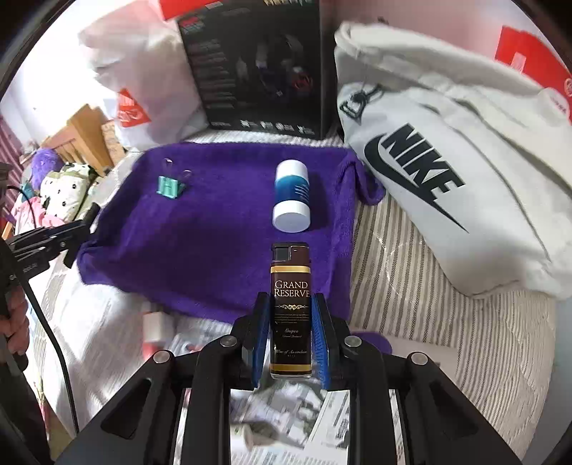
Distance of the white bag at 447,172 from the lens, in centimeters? 14.4 cm
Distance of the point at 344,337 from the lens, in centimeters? 7.9 cm
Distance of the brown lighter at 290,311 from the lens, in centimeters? 11.5 cm
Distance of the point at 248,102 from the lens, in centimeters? 28.2 cm
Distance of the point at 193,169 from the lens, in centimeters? 29.1 cm
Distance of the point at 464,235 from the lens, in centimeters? 14.5 cm
